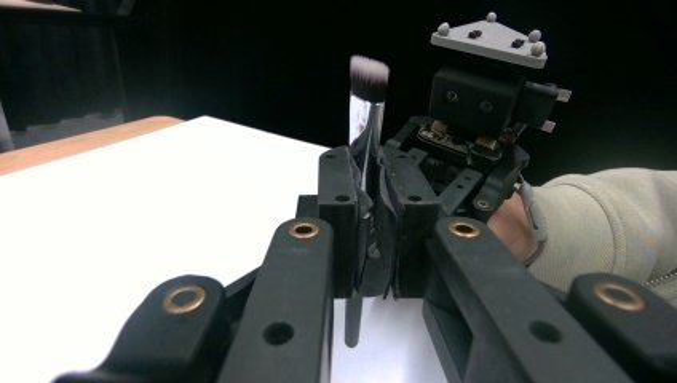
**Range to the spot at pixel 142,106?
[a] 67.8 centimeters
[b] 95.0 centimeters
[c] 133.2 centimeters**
[c]

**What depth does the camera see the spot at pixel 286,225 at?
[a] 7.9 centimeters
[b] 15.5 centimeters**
[a]

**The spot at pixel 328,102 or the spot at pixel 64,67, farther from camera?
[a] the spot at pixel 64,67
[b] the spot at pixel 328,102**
[a]

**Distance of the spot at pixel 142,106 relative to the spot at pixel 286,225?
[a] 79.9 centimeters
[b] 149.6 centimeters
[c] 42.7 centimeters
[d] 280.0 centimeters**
[b]

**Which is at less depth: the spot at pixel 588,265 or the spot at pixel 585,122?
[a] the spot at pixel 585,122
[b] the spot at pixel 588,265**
[b]

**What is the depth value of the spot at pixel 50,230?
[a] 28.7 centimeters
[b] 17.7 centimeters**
[a]

